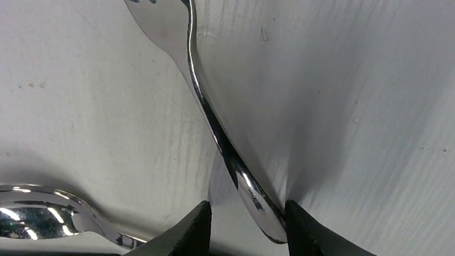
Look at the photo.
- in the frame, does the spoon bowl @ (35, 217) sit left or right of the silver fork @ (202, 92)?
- left
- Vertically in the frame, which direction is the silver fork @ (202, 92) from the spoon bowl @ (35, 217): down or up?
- up
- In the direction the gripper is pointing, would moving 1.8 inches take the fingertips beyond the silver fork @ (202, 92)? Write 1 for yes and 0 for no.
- 1
